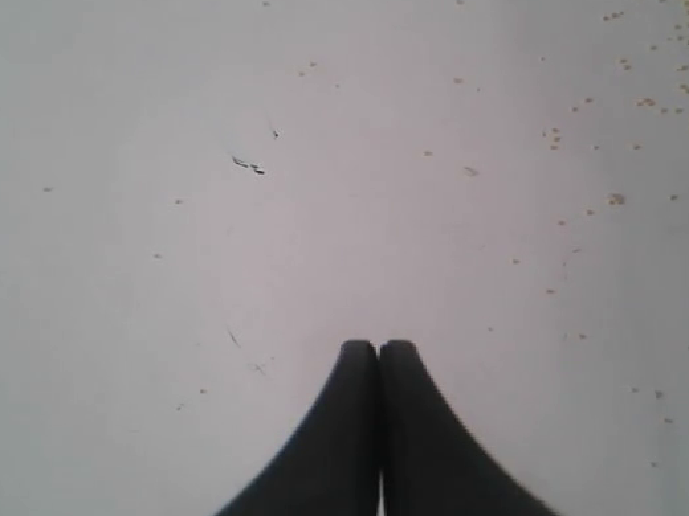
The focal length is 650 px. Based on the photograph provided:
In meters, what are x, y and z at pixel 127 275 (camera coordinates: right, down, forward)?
(-0.087, 0.007, 0.268)

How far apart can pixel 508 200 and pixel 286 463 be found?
18.2 cm

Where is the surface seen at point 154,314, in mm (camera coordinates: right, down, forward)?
(-76, 22, 268)

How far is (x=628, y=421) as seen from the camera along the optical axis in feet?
0.790

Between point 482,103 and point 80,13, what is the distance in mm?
166

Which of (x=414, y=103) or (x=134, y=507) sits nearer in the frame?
(x=414, y=103)

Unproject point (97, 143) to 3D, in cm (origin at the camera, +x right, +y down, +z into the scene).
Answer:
(-10.0, -4.7, 26.7)

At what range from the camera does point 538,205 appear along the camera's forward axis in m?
0.241

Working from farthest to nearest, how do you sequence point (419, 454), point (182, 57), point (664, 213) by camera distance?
1. point (182, 57)
2. point (664, 213)
3. point (419, 454)

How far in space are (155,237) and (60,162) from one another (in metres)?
0.051

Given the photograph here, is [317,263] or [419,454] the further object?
[317,263]

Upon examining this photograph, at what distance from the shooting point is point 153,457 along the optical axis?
0.895 ft

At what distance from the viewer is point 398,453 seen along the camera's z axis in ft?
0.270

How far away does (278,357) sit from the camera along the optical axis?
26.1 cm

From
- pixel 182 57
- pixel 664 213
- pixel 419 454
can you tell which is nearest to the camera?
pixel 419 454

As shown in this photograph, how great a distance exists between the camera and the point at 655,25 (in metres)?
0.230

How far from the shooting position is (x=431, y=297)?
250mm

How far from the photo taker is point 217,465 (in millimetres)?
269

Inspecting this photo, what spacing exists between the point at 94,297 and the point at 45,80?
0.298 ft

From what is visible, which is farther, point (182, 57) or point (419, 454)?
point (182, 57)

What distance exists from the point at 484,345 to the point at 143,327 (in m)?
0.135

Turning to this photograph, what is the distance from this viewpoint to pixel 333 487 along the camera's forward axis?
0.074 meters

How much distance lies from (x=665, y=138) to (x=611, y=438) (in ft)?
0.365
